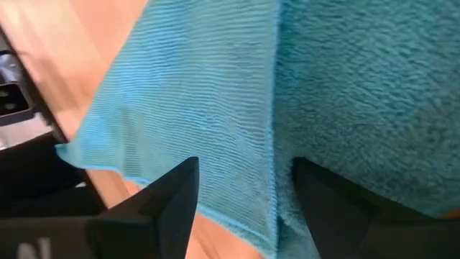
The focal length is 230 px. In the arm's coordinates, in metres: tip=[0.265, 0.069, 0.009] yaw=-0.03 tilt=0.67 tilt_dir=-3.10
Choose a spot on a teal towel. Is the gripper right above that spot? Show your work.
Teal towel: pixel (251, 83)
Spot straight below the gripper: (257, 164)
Error right in the image: about -0.007 m
Error up in the image: about 0.038 m
Image right, in the arm's axes = (cos(yaw), sin(yaw)) = (cos(-0.03), sin(-0.03)) = (1.000, -0.030)
Image up, in the arm's axes = (-sin(yaw), cos(yaw)) = (0.030, 1.000)
Move = error right * image right + error up * image up = -0.007 * (1.000, -0.030) + 0.038 * (0.030, 1.000) = (-0.006, 0.038) m
New position = tip + move = (0.265, 0.069) + (-0.006, 0.038) = (0.259, 0.107) m
Distance to move = sqrt((-0.006)^2 + 0.038^2) = 0.038 m
Lined up (within 0.02 m)? 0.038 >= 0.02, so no
